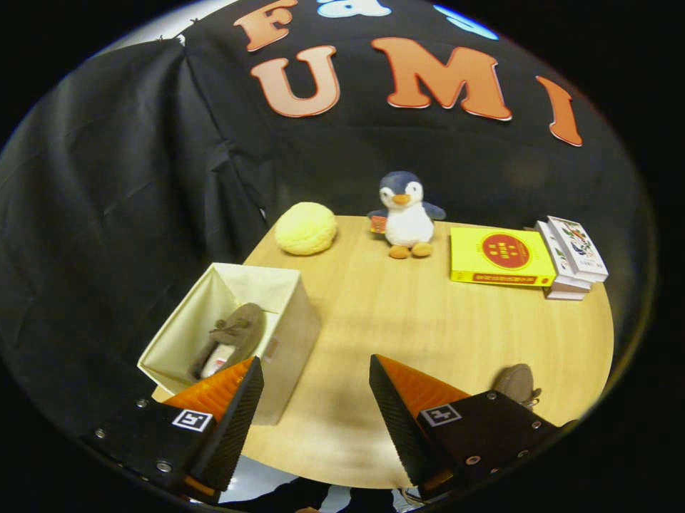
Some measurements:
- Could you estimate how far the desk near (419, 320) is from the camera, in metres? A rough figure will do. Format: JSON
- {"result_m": 0.43}
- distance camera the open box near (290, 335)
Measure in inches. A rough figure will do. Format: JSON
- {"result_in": 13}
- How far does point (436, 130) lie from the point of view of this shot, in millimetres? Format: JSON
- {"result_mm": 540}
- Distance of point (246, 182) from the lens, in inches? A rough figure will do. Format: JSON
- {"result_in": 37}
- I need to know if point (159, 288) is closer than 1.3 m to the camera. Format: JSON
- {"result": true}
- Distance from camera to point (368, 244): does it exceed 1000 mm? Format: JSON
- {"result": false}
